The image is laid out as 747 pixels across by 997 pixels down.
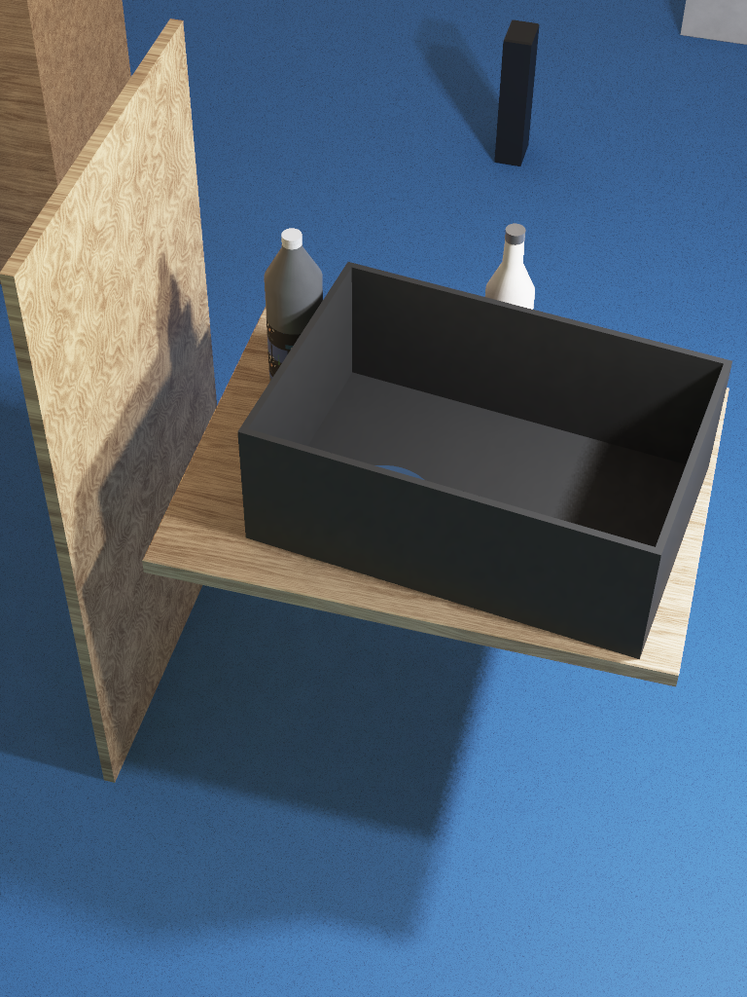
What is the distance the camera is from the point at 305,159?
4090 mm

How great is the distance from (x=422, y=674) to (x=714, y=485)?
2.548ft

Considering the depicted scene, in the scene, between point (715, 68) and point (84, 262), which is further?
point (715, 68)

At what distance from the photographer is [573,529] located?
211.7cm

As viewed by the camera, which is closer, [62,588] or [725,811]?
[725,811]

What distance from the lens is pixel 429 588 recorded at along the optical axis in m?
2.32

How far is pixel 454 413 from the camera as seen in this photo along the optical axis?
257.6cm

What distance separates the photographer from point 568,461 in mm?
2505

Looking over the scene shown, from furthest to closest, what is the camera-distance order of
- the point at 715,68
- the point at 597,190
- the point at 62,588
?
the point at 715,68 → the point at 597,190 → the point at 62,588

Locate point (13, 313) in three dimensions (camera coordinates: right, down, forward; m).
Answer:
(-0.456, -0.234, 2.052)

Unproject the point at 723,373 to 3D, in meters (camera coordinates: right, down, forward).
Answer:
(0.500, -0.179, 2.323)

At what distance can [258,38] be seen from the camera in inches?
176.11

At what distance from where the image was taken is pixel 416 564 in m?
2.29

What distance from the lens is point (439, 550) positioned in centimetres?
224.9

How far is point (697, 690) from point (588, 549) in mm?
941

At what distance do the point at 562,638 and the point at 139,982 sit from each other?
90.9 cm

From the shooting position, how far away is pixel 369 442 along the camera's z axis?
2.53 meters

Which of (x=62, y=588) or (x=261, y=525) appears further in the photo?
(x=62, y=588)

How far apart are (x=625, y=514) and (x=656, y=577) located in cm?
31.9

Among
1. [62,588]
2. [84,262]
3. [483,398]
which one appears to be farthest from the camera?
[62,588]

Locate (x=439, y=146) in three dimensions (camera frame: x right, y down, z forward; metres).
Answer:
(0.167, -0.895, 4.131)

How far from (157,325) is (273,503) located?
1.406 feet

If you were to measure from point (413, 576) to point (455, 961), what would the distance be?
2.298 ft
